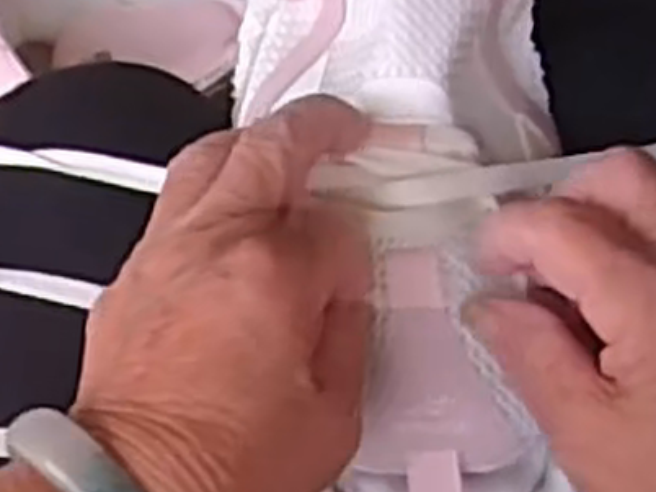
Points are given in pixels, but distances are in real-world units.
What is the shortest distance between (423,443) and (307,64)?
12.7 centimetres

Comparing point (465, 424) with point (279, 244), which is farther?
point (465, 424)

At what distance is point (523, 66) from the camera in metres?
0.407

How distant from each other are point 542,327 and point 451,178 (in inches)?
2.35

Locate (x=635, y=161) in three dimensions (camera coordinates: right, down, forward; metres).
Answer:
(0.079, -0.022, 0.317)

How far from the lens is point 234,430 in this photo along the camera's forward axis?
0.933 ft

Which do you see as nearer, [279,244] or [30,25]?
[279,244]

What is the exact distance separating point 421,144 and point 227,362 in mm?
106

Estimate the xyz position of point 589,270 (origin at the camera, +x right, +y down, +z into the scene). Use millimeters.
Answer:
(63, 6, 296)

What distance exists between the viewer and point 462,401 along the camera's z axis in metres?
0.351

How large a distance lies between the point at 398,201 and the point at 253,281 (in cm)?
7.8

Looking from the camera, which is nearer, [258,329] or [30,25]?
[258,329]

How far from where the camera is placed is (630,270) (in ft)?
0.956

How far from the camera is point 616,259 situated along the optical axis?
0.294m

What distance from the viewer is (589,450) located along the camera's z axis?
297 mm

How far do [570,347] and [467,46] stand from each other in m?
0.110

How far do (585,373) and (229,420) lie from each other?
9.1cm

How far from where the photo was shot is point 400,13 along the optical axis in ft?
1.211

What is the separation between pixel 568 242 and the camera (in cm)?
29.9

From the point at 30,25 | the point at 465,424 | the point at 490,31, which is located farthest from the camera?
the point at 30,25

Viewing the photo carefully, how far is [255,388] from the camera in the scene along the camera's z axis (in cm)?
28.7

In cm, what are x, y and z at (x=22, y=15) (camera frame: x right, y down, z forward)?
(-16.7, -12.6, 70.4)

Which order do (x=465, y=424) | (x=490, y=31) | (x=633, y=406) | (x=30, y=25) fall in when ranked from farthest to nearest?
(x=30, y=25) > (x=490, y=31) > (x=465, y=424) > (x=633, y=406)
